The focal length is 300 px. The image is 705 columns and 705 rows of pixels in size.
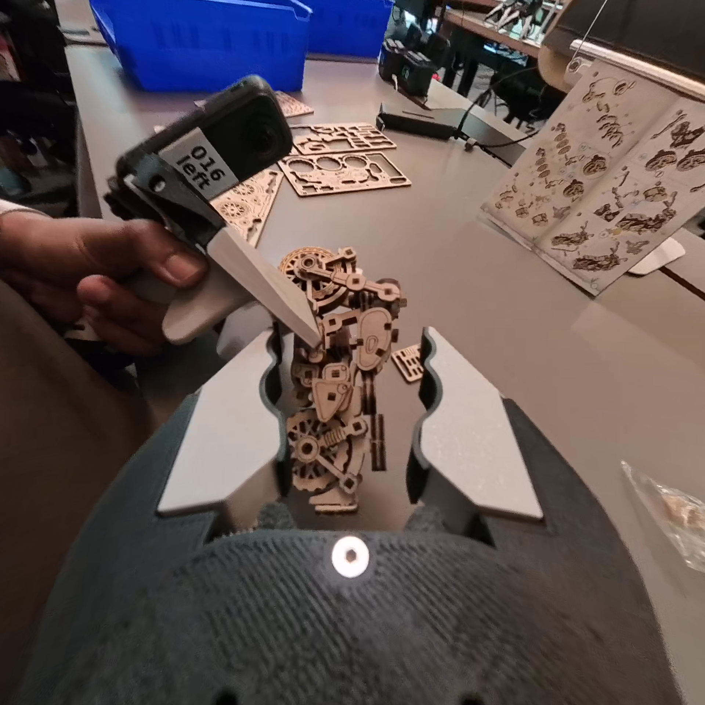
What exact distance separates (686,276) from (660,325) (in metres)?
0.144

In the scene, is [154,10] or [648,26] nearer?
[648,26]

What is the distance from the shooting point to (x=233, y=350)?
8.73 inches

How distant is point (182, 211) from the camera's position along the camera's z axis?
0.132 metres

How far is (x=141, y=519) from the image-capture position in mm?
59

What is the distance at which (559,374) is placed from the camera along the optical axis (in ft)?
0.845

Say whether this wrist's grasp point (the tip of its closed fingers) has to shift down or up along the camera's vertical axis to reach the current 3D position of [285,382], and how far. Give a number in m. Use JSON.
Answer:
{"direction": "down", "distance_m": 0.036}

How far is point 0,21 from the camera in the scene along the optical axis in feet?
2.209

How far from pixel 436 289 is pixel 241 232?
0.664ft

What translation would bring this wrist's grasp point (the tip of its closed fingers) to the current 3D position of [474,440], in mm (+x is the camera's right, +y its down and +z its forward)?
(31, 37, -77)

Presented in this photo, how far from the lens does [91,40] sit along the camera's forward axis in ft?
1.733

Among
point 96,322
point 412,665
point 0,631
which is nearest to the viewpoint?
point 412,665

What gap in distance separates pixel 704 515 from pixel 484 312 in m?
0.205

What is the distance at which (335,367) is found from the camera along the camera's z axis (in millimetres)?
131

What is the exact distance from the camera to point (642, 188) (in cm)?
29.4

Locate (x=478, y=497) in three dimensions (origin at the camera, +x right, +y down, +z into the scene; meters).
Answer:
(0.027, 0.031, 0.063)

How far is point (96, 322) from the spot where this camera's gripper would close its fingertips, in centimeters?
13.8

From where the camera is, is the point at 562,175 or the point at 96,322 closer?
the point at 96,322

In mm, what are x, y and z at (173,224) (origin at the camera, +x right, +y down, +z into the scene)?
(-91, -65, 150)

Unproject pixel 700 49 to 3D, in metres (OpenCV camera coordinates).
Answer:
(0.320, -0.278, 0.272)

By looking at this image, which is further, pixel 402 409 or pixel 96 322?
pixel 402 409

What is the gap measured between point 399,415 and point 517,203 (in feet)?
1.048

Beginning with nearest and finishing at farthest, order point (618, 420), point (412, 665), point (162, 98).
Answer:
point (412, 665), point (618, 420), point (162, 98)

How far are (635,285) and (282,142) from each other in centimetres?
42.2

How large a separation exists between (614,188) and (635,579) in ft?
1.311

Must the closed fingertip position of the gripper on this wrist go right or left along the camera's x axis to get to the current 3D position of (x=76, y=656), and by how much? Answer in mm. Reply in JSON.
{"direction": "left", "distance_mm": 40}

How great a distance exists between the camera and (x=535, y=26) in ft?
4.954
